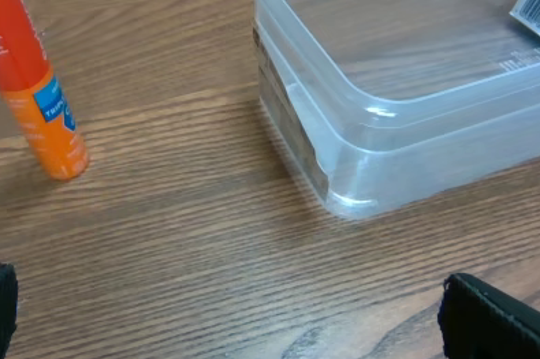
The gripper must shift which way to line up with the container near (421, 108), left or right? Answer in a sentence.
Measured against the claw, the container near (421, 108) lies right.
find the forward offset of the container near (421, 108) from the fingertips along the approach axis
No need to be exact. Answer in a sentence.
Ignoring sideways offset, the container near (421, 108) is ahead of the fingertips along the gripper's pointing direction by 0.09 meters.
